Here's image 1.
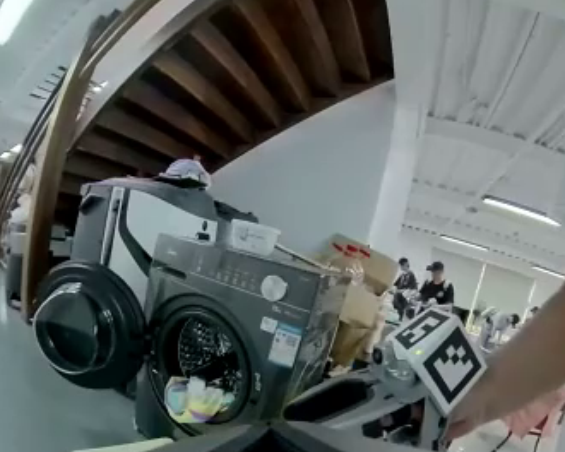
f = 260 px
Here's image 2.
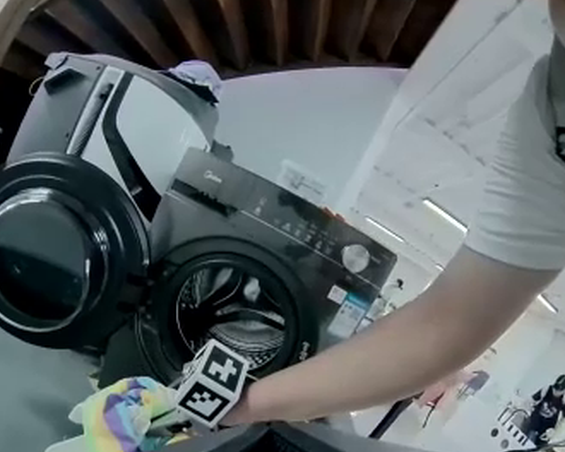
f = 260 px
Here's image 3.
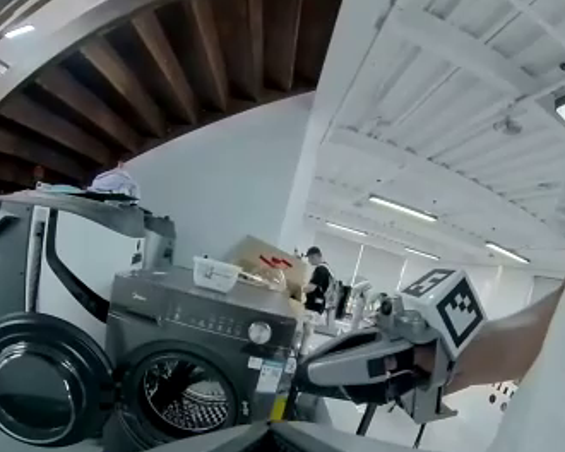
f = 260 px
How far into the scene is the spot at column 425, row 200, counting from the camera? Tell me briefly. 392.7cm, roughly.
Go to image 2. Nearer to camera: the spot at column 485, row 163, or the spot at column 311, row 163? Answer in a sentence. The spot at column 311, row 163 is closer to the camera.
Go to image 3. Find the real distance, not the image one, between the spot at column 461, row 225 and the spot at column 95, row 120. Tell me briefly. Estimated: 517.2cm.
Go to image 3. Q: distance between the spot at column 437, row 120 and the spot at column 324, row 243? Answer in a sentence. It comes to 336.1cm.
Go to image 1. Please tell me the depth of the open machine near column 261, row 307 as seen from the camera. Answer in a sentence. Its depth is about 63.0cm.
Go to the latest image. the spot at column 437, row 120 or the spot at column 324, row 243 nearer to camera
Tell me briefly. The spot at column 437, row 120.
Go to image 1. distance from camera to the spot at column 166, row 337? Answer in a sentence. The spot at column 166, row 337 sits about 76.0cm away.
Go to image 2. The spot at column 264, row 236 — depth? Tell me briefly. 60.5cm or so.
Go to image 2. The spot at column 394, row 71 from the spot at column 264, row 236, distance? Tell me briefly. Around 228.9cm, point to point.
